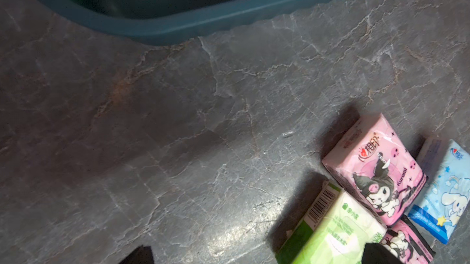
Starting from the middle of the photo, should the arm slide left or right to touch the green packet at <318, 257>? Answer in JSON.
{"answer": "right"}
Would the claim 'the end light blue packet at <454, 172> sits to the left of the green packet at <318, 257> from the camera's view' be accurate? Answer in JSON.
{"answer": "no"}
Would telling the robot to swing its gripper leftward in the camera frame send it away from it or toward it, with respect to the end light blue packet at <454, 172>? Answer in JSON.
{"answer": "away from it"}
